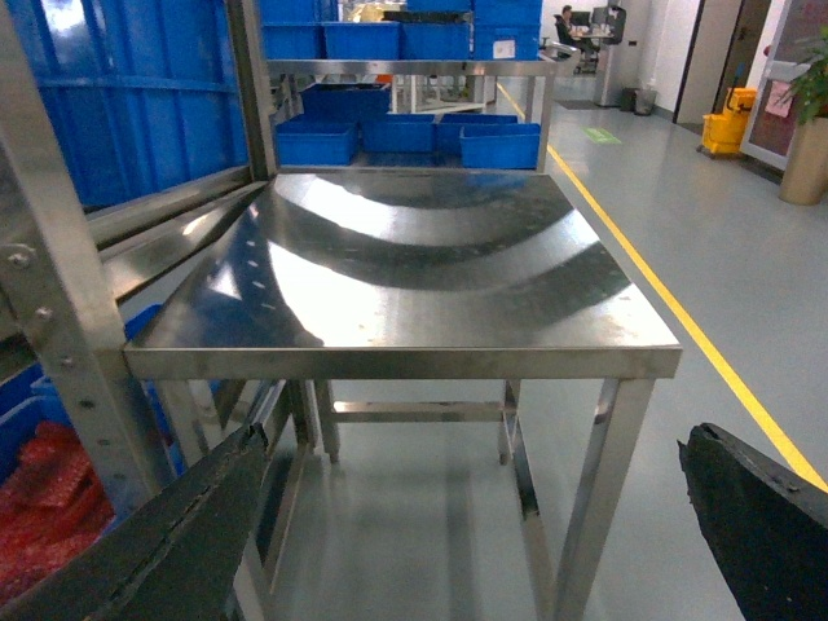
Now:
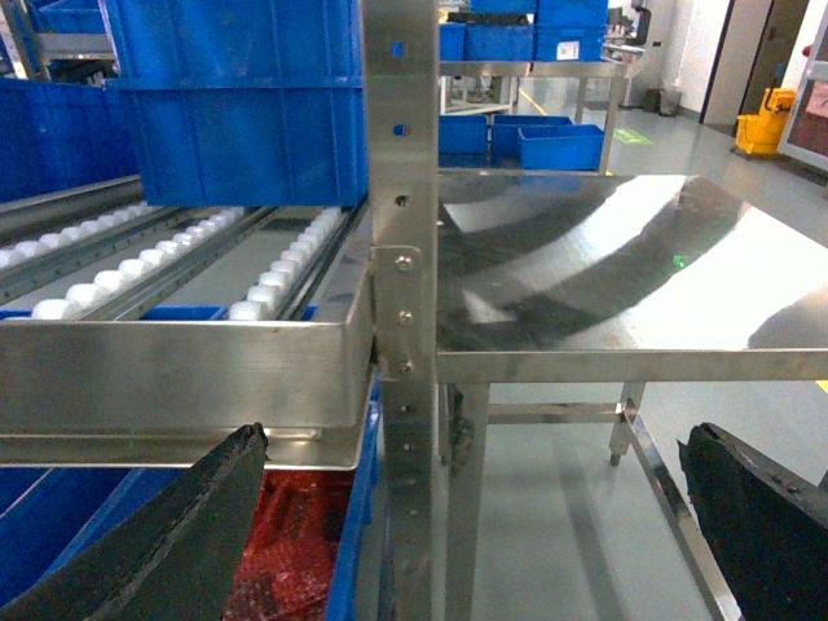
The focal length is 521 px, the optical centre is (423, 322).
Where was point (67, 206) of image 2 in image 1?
out of view
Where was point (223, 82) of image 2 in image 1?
hidden
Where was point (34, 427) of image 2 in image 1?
out of view
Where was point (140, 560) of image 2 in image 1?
on the gripper
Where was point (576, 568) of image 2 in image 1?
[440, 565]
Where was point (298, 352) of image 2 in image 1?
out of view
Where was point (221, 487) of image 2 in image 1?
on the gripper
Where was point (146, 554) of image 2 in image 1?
on the gripper
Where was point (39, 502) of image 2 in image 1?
out of view
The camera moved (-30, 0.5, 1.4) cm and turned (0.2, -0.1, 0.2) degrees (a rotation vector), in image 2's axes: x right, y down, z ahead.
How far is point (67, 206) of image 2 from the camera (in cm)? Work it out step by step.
Same point in image 1: out of view, so can't triangulate
Depth by eye ~ 70.7 cm
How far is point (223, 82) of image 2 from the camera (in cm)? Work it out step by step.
Same point in image 1: hidden, so can't triangulate
Depth by eye ~ 65.6 cm
